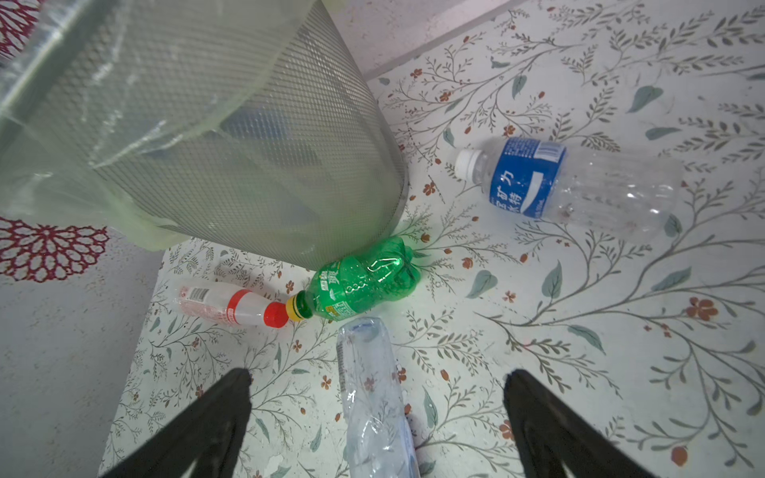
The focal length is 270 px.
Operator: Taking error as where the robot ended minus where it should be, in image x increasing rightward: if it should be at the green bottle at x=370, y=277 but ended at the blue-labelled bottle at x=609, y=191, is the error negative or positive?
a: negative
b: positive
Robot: b
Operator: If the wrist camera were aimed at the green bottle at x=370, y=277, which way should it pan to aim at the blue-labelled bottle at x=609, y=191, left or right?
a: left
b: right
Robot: b
